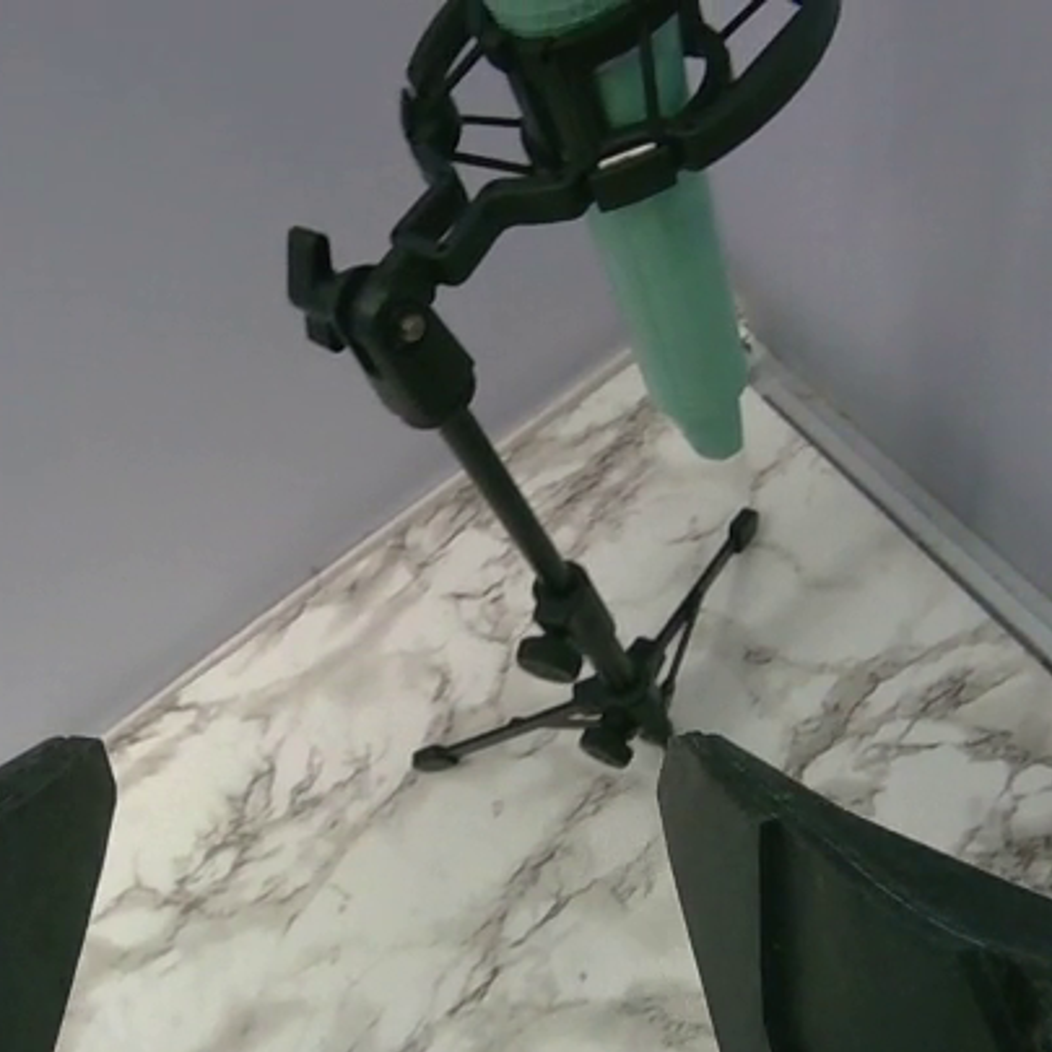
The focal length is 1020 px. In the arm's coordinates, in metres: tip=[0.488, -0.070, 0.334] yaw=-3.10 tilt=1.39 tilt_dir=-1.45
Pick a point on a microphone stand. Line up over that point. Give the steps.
Microphone stand: pixel (370, 310)
Where the gripper would land: (723, 1027)
Error right in the picture ~ -0.010 m
Error up in the picture ~ 0.104 m
Picture right, in the arm's axes = (cos(yaw), sin(yaw)) = (cos(-3.10), sin(-3.10)) = (-0.999, -0.042)
Picture up, in the arm's axes = (-sin(yaw), cos(yaw)) = (0.042, -0.999)
Move = error right * picture right + error up * picture up = -0.010 * (-0.999, -0.042) + 0.104 * (0.042, -0.999) = (0.014, -0.103) m
Target = tip + move = (0.488, -0.070) + (0.014, -0.103) = (0.502, -0.173) m
Distance to move = sqrt(0.014**2 + (-0.103)**2) = 0.104 m
Lined up already (within 0.02 m)? 0.104 >= 0.02, so no
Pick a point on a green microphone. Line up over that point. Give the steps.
Green microphone: pixel (658, 245)
Where the gripper would land: (723, 1027)
Error right in the picture ~ 0.046 m (as if seen from straight overhead; perspective puts the point's pixel left of the landing spot)
Error up in the picture ~ 0.158 m
Picture right, in the arm's axes = (cos(yaw), sin(yaw)) = (cos(-3.10), sin(-3.10)) = (-0.999, -0.042)
Picture up, in the arm's axes = (-sin(yaw), cos(yaw)) = (0.042, -0.999)
Move = error right * picture right + error up * picture up = 0.046 * (-0.999, -0.042) + 0.158 * (0.042, -0.999) = (-0.039, -0.160) m
Target = tip + move = (0.488, -0.070) + (-0.039, -0.160) = (0.449, -0.230) m
Distance to move = sqrt((-0.039)**2 + (-0.160)**2) = 0.165 m
Lined up already (within 0.02 m)? 0.165 >= 0.02, so no
